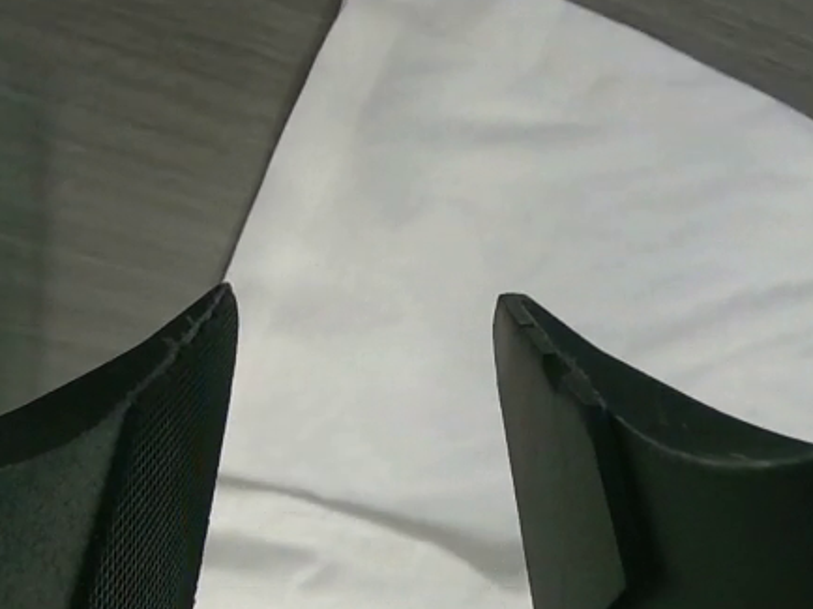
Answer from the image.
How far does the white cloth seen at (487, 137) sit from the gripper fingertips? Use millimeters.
131 mm
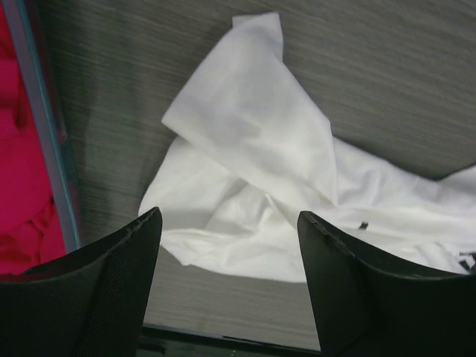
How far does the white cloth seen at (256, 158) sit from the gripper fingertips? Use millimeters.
96 mm
